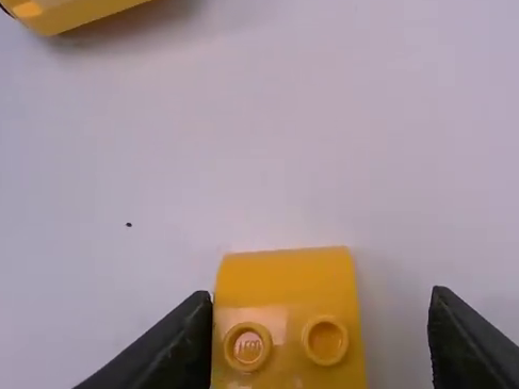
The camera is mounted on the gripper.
Give me the in-plane correction for aiming the gripper at the yellow block seen at [287, 288]. Tell me briefly.
=> 0.3 inches left and 0.3 inches up.
